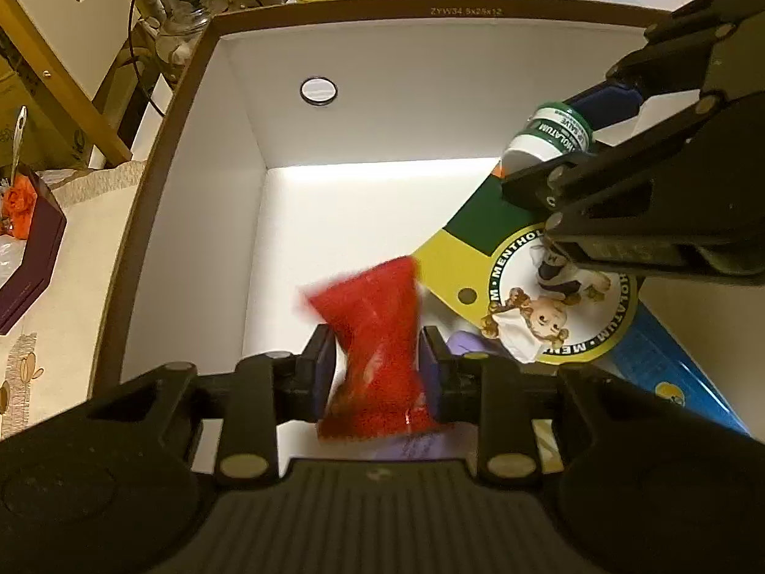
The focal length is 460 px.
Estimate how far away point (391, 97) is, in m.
0.242
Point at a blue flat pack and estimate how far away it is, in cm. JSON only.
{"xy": [669, 361], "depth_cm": 17.4}
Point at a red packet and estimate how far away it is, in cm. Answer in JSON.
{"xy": [378, 356], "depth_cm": 13.9}
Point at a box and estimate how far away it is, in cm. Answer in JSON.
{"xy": [241, 92], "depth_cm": 23.2}
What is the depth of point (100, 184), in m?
0.687
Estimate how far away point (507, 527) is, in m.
0.047
